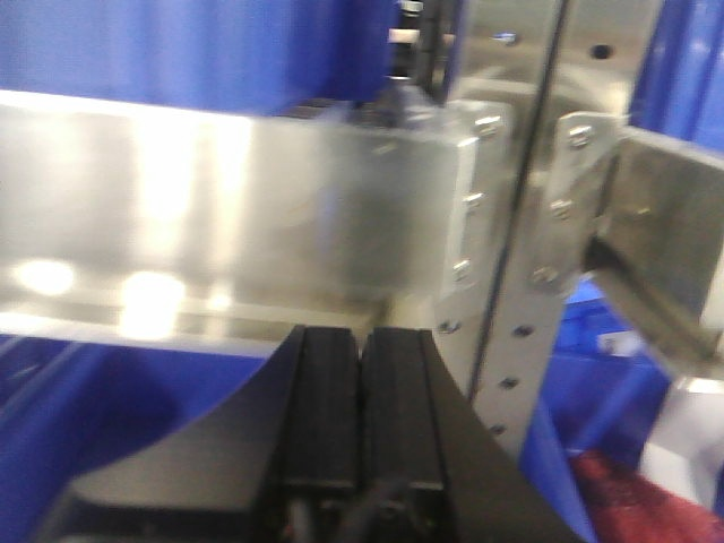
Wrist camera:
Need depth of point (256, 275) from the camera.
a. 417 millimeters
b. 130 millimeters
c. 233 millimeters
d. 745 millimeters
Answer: c
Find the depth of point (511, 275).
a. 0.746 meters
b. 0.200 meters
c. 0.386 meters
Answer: c
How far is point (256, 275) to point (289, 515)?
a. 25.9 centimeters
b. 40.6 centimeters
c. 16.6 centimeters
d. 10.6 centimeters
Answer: c
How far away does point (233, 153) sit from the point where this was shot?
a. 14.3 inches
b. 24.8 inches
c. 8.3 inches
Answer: c
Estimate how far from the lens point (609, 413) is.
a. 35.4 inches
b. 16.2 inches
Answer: a
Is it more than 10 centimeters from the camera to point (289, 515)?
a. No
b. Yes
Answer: a
